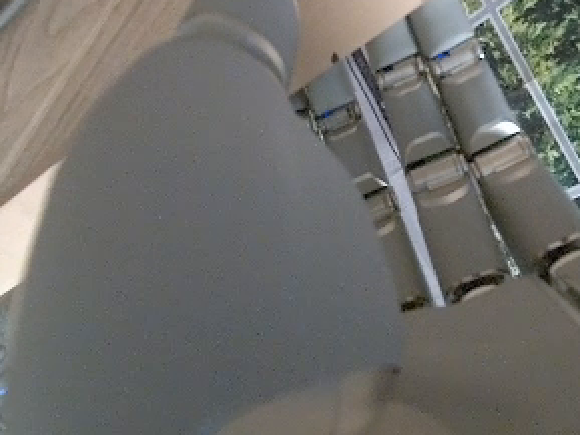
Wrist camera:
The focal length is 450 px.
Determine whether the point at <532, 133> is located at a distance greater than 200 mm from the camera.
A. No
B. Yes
B.
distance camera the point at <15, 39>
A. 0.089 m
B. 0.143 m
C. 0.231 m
C.
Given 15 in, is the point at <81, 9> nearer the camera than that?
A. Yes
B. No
A.
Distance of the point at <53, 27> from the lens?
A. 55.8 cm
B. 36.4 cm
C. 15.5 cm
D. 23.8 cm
D.
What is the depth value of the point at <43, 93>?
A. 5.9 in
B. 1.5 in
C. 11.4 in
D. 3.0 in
C.
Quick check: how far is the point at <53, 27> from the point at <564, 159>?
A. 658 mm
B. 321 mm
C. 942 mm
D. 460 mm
D.
